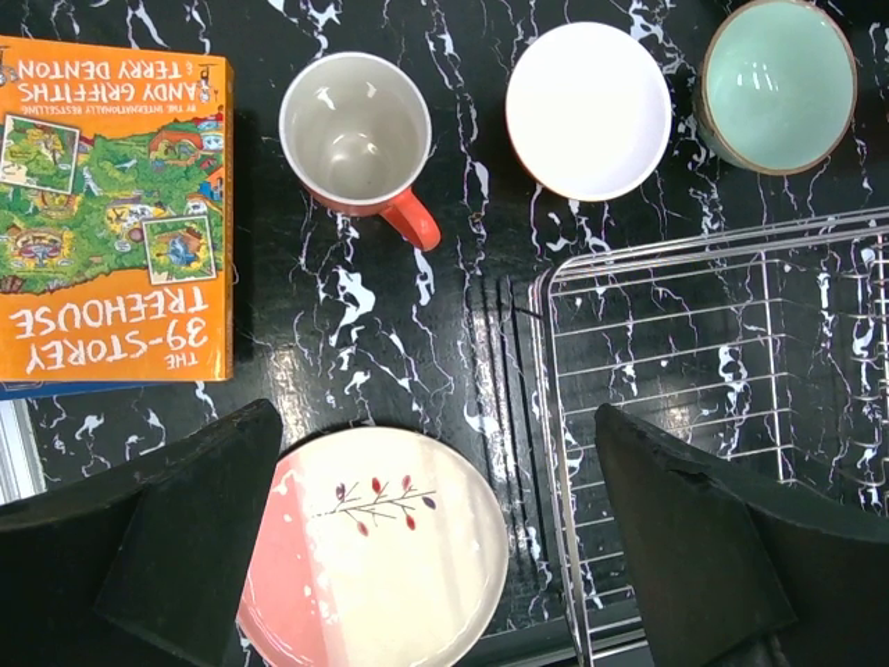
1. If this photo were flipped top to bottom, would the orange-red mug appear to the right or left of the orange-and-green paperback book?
Right
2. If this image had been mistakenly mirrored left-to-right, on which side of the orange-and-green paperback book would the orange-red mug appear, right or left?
Left
